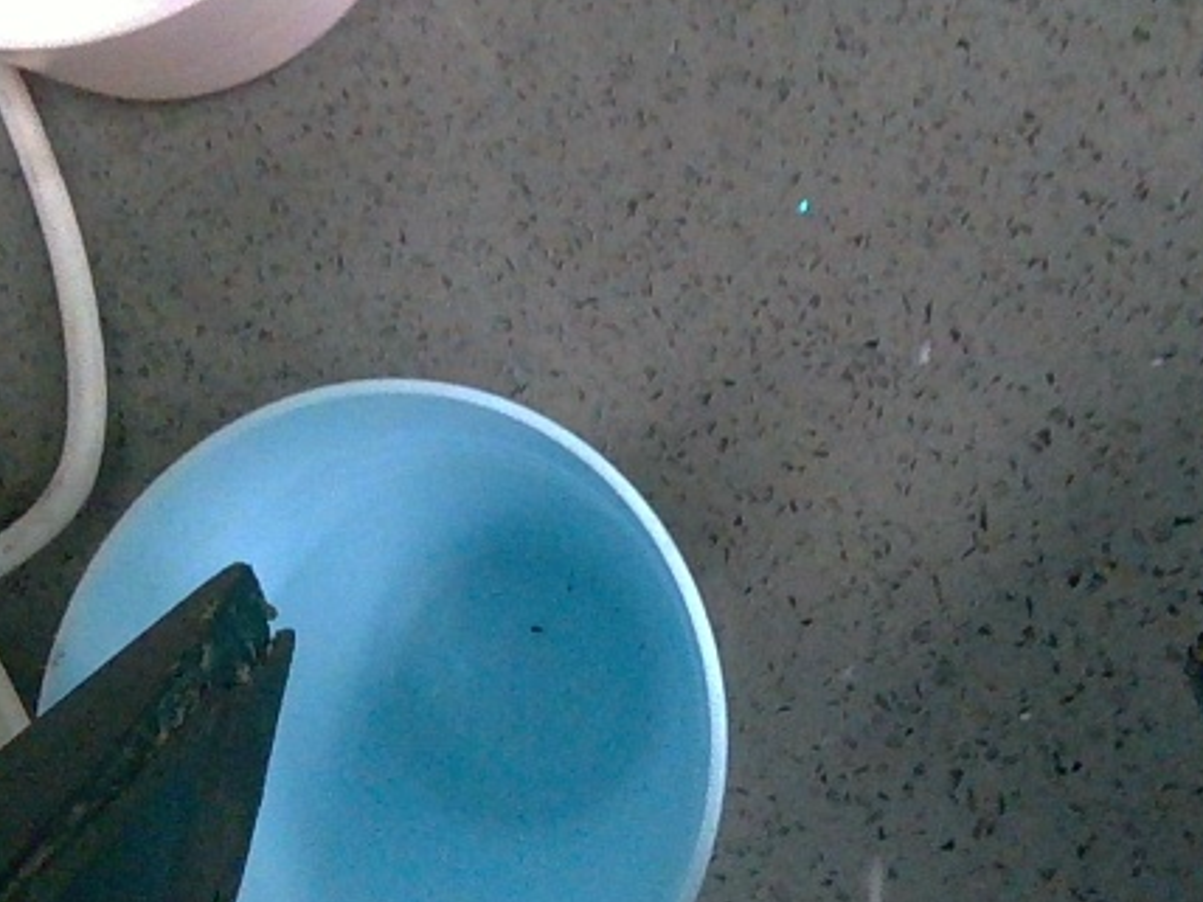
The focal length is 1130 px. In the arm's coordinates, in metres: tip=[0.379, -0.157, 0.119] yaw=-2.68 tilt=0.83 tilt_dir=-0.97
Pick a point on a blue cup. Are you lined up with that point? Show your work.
Blue cup: pixel (493, 805)
Spot straight below the gripper: (739, 635)
Gap right in the picture ≈ -0.042 m
Gap up in the picture ≈ -0.029 m
Picture right, in the arm's axes = (cos(yaw), sin(yaw)) = (cos(-2.68), sin(-2.68)) = (-0.895, -0.445)
Picture up, in the arm's axes = (-sin(yaw), cos(yaw)) = (0.445, -0.895)
Move = gap right * picture right + gap up * picture up = -0.042 * (-0.895, -0.445) + (-0.029) * (0.445, -0.895) = (0.025, 0.045) m
New position = tip + move = (0.379, -0.157) + (0.025, 0.045) = (0.404, -0.112) m
Distance to move = sqrt(0.025^2 + 0.045^2) = 0.051 m
Lined up (within 0.02 m)? 0.051 >= 0.02, so no
